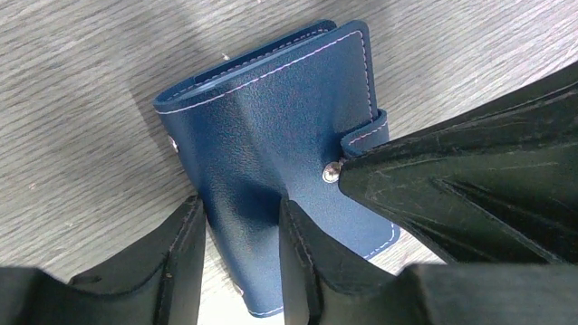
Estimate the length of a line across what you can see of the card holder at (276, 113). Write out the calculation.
True size ~ 7.8 cm
Opposite edges: (205, 208), (386, 127)
Size in pixels = sqrt((386 - 205)**2 + (208 - 127)**2) = 198 px
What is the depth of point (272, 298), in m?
0.162
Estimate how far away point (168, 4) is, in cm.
12.5
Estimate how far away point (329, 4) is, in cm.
14.7
